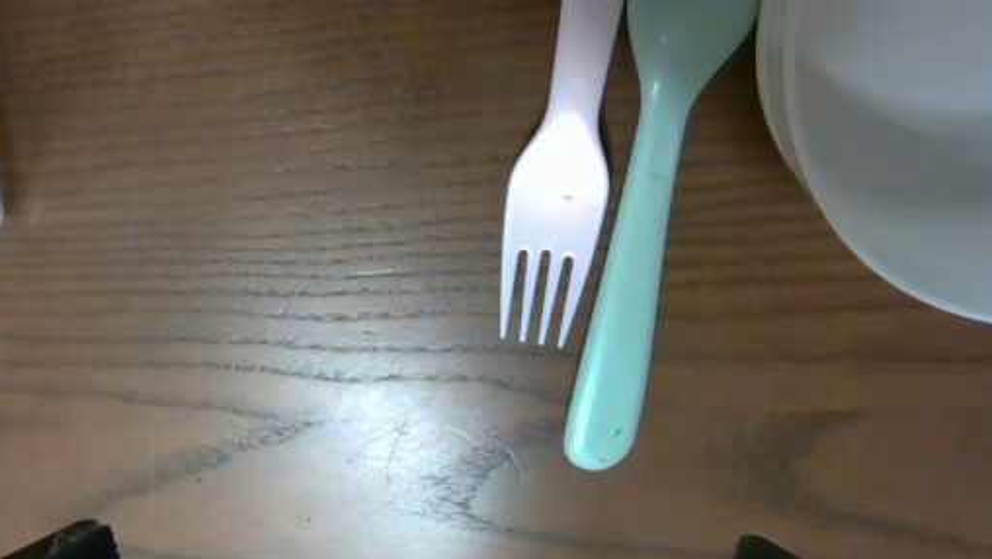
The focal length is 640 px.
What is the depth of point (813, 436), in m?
0.186
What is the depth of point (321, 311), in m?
0.187
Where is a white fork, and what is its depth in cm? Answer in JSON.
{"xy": [561, 176], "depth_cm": 15.9}
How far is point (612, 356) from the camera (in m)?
0.174
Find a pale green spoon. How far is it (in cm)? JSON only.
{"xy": [686, 32], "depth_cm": 14.6}
